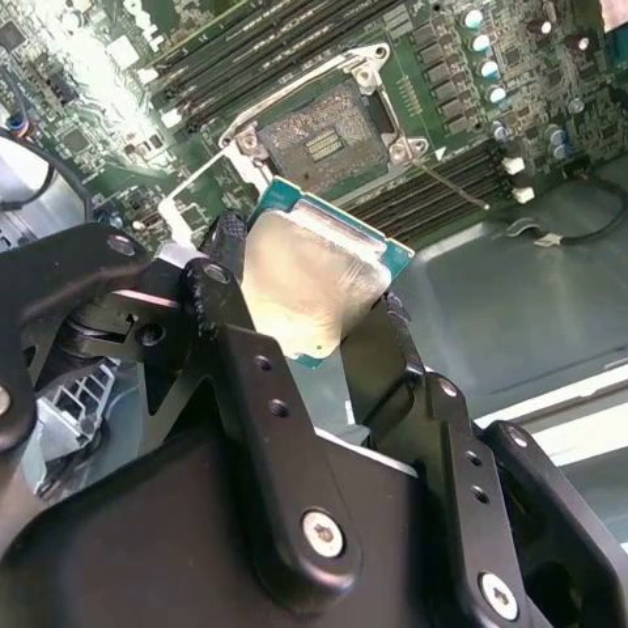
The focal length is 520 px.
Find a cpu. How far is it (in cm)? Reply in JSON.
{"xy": [312, 276], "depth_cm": 14.3}
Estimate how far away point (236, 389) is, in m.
0.079
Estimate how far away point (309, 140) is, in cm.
28.9
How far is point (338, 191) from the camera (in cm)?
30.8
